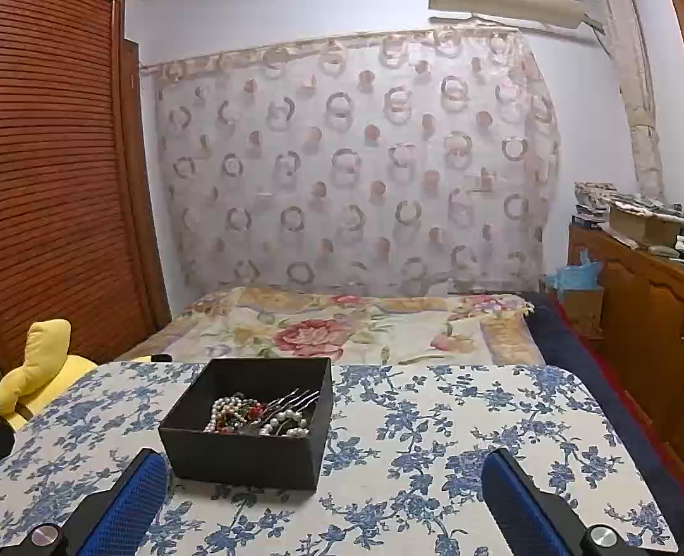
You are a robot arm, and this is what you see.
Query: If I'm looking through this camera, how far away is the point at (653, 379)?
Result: 1.16 meters
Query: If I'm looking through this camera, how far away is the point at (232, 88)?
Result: 2.06 meters
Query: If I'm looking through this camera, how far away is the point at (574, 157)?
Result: 1.92 meters
